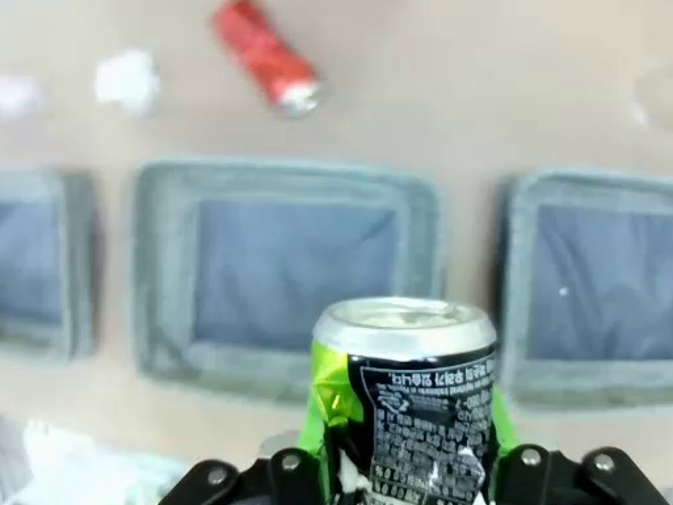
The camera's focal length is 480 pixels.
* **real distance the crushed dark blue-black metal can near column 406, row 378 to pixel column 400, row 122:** 38.6 cm
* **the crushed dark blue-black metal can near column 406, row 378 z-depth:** 11.5 cm
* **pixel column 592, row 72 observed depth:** 43.5 cm
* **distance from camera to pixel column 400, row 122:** 46.4 cm
